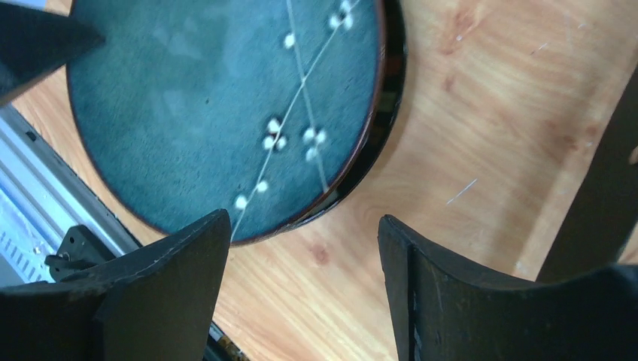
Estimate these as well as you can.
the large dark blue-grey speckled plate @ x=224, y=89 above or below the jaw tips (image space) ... above
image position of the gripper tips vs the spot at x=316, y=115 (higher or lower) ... lower
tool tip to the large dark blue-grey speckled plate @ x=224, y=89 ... 10.1 cm
